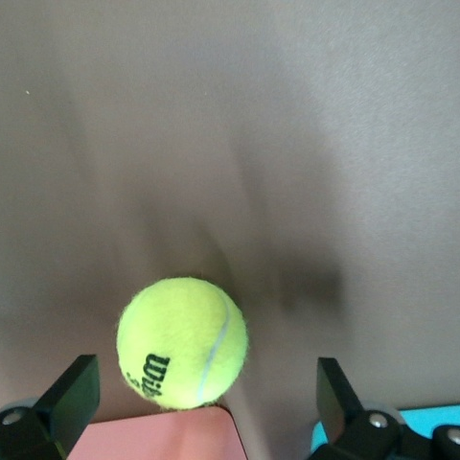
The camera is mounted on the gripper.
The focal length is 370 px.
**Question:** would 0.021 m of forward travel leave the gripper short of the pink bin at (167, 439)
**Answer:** yes

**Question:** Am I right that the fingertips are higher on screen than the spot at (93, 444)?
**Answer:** yes

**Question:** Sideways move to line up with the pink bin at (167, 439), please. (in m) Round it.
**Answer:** 0.03 m left

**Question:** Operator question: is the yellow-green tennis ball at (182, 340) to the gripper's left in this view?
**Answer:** yes

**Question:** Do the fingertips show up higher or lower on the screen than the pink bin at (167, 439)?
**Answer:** higher

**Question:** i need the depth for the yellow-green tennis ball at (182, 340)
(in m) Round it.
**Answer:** 0.17 m

